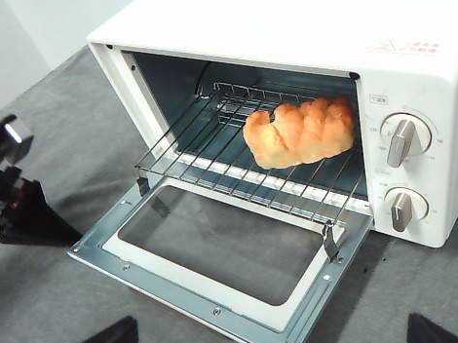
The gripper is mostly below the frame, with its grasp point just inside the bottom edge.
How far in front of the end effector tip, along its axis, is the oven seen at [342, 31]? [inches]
9.9 inches.
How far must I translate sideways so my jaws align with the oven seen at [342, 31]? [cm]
Right 5.2 centimetres.
